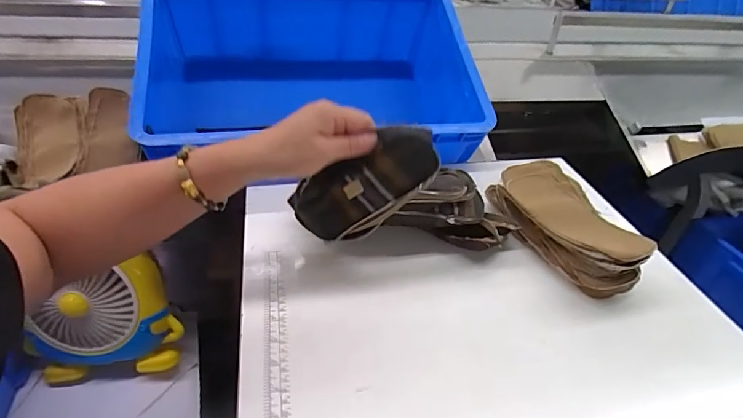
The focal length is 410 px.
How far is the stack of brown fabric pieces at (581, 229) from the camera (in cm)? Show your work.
Endpoints: (501, 172), (637, 282)
Actual span: about 22.1 cm
Span in pixels = sqrt((637 - 501)^2 + (282 - 172)^2) = 175 px
Depth = focal length * actual span / span in pixels = 410 * 22.1 / 175 = 51.8 cm
